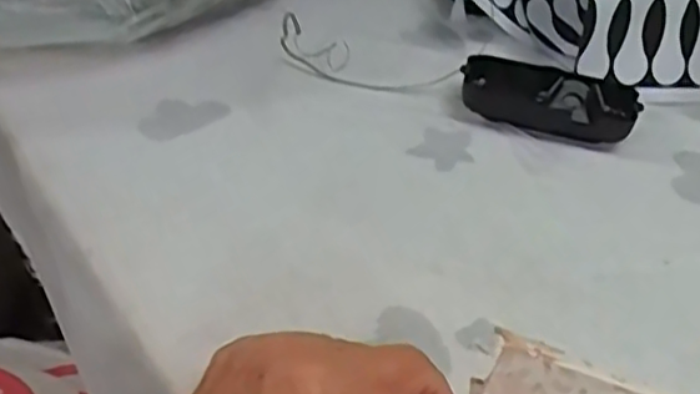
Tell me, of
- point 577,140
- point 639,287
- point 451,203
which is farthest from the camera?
point 577,140

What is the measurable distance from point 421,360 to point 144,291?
0.506 feet

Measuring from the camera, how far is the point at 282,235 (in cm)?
41.0

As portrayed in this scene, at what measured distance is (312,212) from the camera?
0.422 meters

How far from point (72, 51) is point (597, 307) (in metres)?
0.348

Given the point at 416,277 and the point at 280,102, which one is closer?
the point at 416,277

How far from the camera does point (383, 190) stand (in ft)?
1.439

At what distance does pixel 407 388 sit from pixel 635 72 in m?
0.336

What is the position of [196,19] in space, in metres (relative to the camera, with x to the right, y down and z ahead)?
(-0.109, -0.126, 0.545)

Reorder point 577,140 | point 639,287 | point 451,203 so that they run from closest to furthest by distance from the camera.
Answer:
point 639,287, point 451,203, point 577,140

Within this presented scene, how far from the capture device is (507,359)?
218 mm

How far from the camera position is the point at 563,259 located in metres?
0.401

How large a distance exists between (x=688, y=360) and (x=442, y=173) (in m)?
0.168

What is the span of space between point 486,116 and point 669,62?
0.142 meters

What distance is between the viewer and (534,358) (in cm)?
21.8

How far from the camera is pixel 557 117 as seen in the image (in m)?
0.492

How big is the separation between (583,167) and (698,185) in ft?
0.225

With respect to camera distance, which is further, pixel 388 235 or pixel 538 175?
pixel 538 175

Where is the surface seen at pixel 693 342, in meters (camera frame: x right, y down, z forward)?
(0.164, 0.070, 0.365)

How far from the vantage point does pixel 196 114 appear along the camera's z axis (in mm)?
490

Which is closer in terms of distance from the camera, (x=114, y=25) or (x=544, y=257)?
(x=544, y=257)

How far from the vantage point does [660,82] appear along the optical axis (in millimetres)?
529

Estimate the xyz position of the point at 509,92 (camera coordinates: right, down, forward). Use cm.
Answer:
(10.6, -6.9, 50.8)
